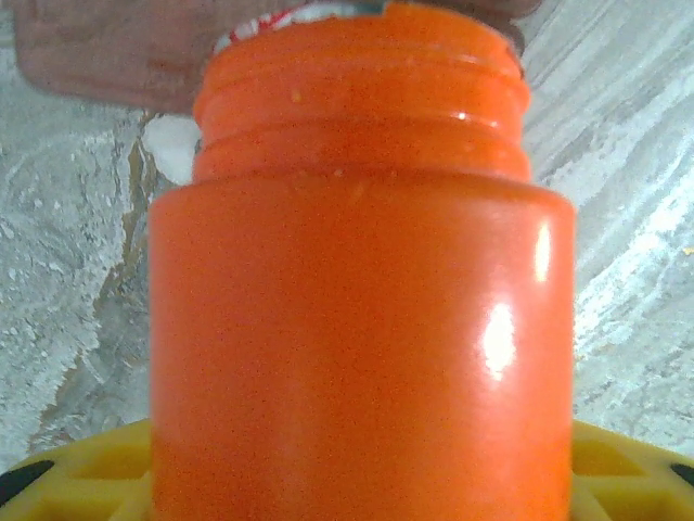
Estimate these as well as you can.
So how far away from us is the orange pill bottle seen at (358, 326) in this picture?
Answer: Roughly 4.8 centimetres from the viewpoint.
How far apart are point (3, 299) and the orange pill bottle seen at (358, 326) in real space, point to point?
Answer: Roughly 16.0 centimetres in a straight line.
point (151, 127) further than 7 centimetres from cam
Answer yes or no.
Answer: yes
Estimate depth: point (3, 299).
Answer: Depth: 14.9 centimetres.
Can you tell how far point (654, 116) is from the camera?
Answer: About 8.6 centimetres.
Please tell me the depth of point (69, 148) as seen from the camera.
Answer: Close to 12.0 centimetres.
